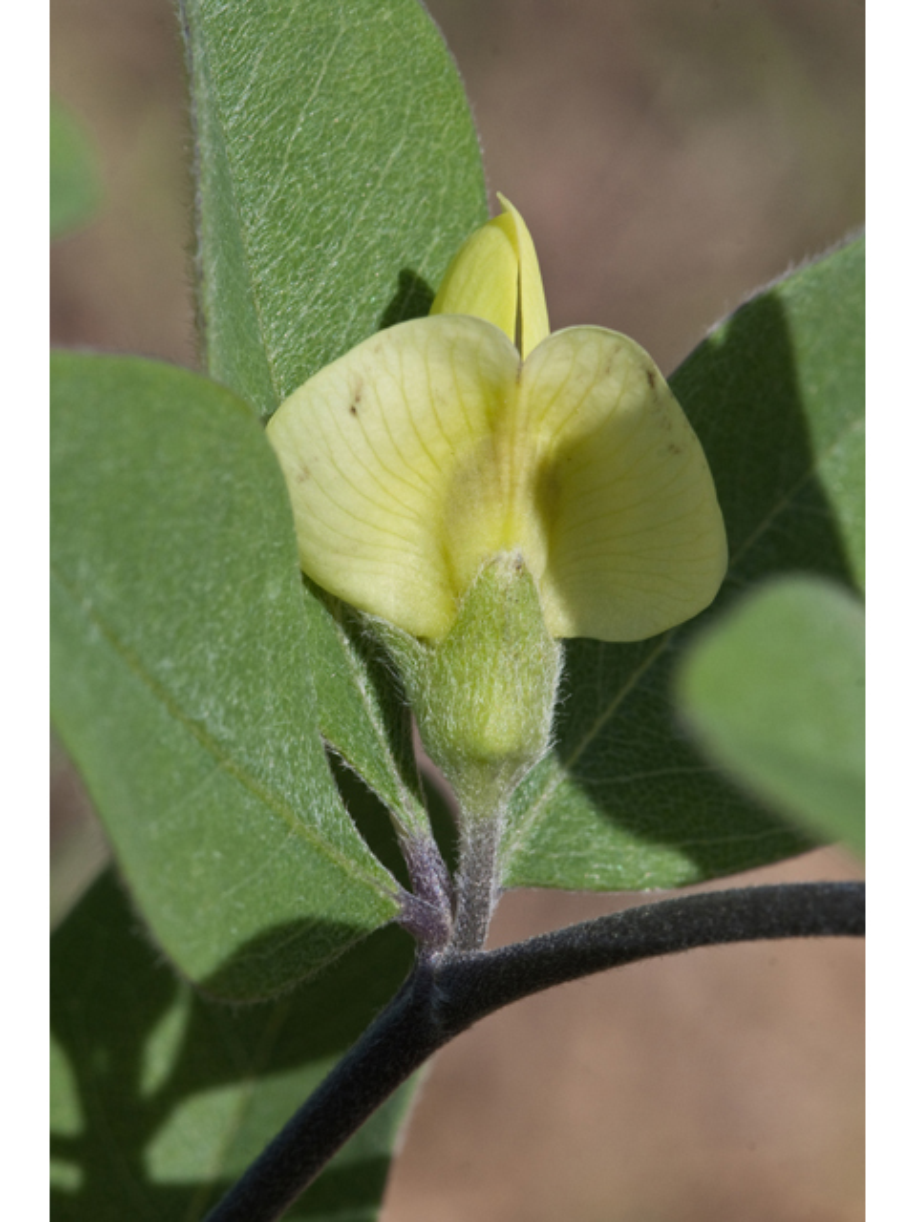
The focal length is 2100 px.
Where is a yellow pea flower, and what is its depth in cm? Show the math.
Location: (501, 464)
Edge pixels: (287, 400), (723, 533)
Size in pixels = sqrt((723 - 287)^2 + (533 - 400)^2) = 456 px
True size ≈ 1.8 cm
Depth = focal length * true size / size in pixels = 2100 * 1.8 / 456 = 8.3 cm
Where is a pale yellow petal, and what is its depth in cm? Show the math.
Location: (402, 468)
Edge pixels: (371, 613), (428, 319)
Size in pixels = sqrt((428 - 371)^2 + (613 - 319)^2) = 299 px
True size ≈ 1.2 cm
Depth = focal length * true size / size in pixels = 2100 * 1.2 / 299 = 8.4 cm
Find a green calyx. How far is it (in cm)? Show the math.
Location: (486, 686)
Edge pixels: (472, 818), (499, 554)
Size in pixels = sqrt((499 - 472)^2 + (818 - 554)^2) = 265 px
True size ≈ 1.1 cm
Depth = focal length * true size / size in pixels = 2100 * 1.1 / 265 = 8.7 cm
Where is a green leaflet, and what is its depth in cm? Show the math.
Location: (195, 680)
Edge pixels: (115, 359), (276, 990)
Size in pixels = sqrt((276 - 115)^2 + (990 - 359)^2) = 651 px
True size ≈ 2.3 cm
Depth = focal length * true size / size in pixels = 2100 * 2.3 / 651 = 7.4 cm
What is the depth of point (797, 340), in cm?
9.6
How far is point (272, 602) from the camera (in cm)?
7.7
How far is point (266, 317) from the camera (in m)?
0.09
